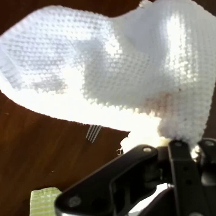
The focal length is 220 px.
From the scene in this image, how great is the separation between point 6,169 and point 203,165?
0.333 meters

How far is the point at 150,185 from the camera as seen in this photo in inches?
4.76

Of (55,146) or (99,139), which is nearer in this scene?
(55,146)

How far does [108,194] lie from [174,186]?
27mm

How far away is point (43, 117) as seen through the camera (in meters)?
0.354

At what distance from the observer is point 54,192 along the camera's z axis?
1.382 ft

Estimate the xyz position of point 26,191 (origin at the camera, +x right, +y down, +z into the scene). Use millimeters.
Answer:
(-138, 144, 402)

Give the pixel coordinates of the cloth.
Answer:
(128, 60)

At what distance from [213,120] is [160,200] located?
0.594 metres

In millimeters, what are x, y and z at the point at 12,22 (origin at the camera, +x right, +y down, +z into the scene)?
(-111, -101, 283)

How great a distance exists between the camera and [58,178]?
42.1cm

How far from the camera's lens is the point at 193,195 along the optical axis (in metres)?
0.075

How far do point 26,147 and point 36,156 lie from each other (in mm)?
26

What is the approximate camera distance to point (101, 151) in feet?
1.452

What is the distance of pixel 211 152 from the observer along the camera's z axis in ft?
0.370

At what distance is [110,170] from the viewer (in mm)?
103

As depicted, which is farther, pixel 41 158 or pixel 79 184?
pixel 41 158

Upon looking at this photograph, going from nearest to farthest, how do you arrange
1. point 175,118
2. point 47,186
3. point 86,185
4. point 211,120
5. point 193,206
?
point 193,206
point 86,185
point 175,118
point 47,186
point 211,120
